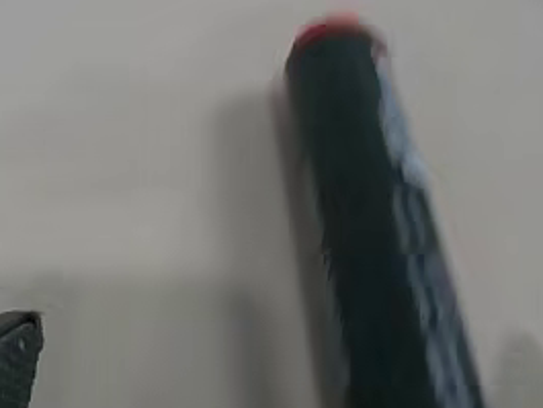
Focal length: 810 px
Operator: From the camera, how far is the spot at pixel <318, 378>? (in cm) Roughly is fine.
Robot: 11
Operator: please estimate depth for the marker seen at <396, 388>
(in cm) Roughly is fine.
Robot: 10
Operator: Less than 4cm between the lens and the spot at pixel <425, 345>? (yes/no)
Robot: No.
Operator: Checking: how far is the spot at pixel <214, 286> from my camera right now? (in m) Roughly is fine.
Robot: 0.12
